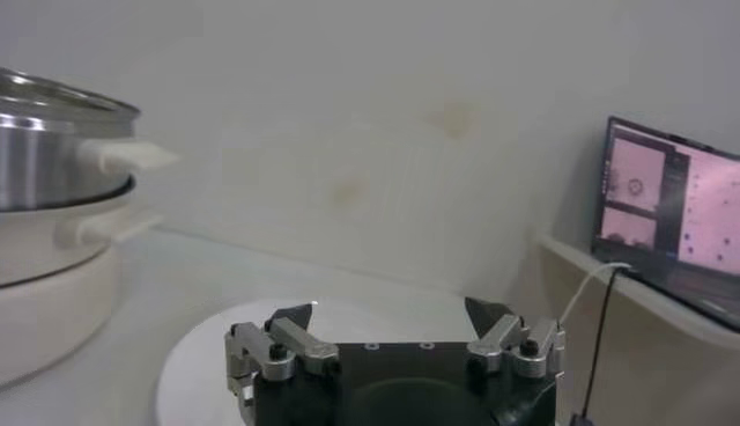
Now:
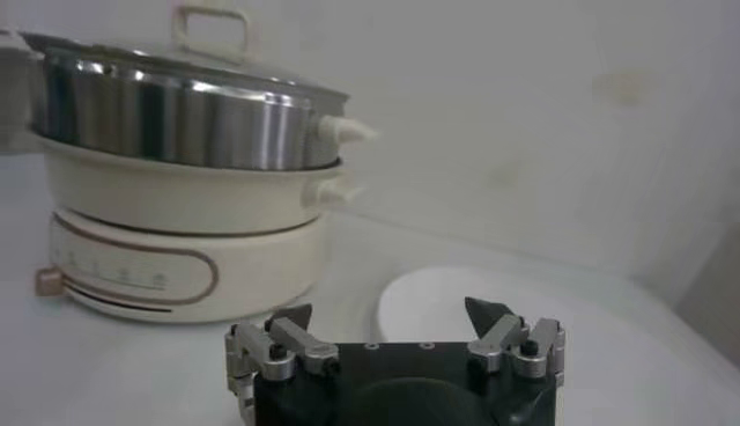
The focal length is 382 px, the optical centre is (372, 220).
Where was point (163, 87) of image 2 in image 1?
out of view
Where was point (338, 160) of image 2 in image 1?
[127, 186]
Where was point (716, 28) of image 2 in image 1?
[516, 78]
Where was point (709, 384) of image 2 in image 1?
hidden
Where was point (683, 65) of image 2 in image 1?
[495, 105]
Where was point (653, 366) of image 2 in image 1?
hidden
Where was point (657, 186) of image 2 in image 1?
[477, 210]
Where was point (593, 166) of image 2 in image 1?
[425, 190]
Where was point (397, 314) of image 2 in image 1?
[194, 365]
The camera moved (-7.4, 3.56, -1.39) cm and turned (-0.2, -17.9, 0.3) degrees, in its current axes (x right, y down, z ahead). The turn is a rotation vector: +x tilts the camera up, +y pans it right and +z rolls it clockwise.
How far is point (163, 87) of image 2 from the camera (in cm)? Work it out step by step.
Same point in image 1: out of view, so can't triangulate
Depth ≈ 26.5 cm
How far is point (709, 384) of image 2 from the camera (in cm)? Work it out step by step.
Same point in image 1: hidden, so can't triangulate
Depth ≈ 39.9 cm
